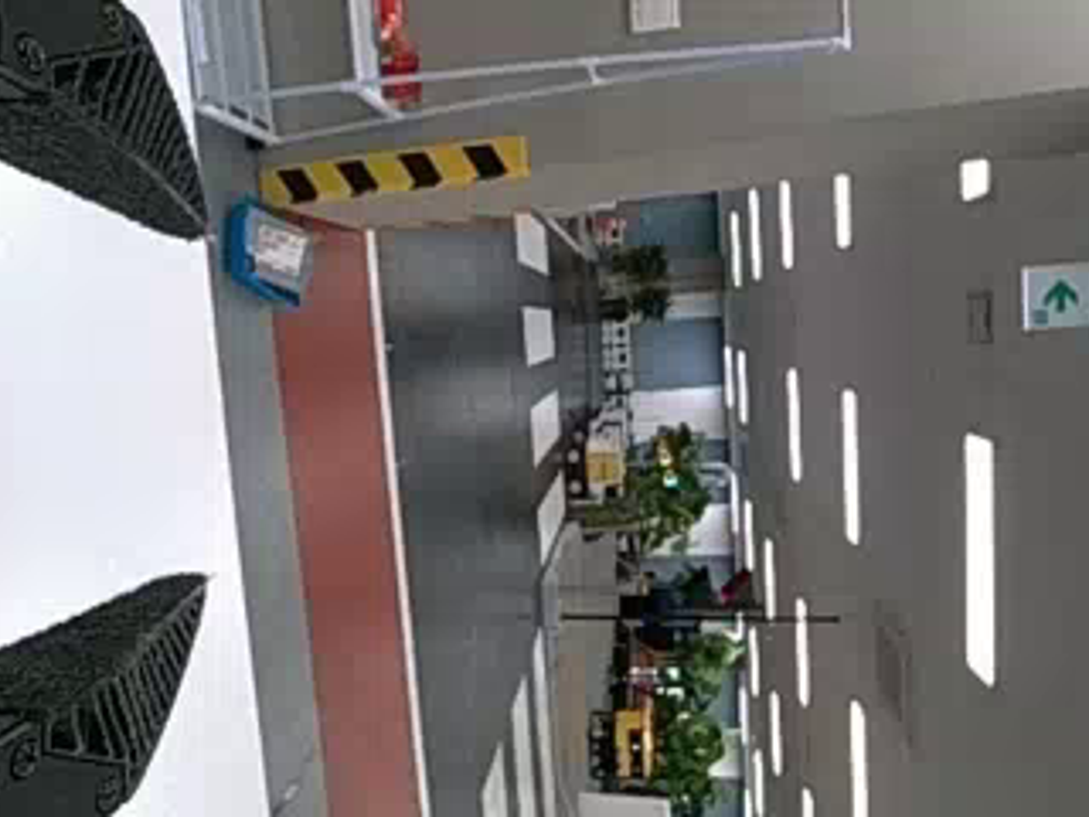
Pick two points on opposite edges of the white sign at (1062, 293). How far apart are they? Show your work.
Physical span ≈ 21.6 cm
Edge pixels: (1060, 267), (1065, 328)
Span in pixels = √((1065 − 1060)² + (328 − 267)²) = 61 px
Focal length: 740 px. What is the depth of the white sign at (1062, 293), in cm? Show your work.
Depth = focal length × physical span / span in pixels = 740 × 21.6 / 61 = 262.0 cm
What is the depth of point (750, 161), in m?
2.186
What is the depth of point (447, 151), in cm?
203.8
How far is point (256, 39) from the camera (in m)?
2.045
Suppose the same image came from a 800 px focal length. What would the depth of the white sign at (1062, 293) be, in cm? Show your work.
Depth = focal length × physical span / span in pixels = 800 × 21.6 / 61 = 283.3 cm
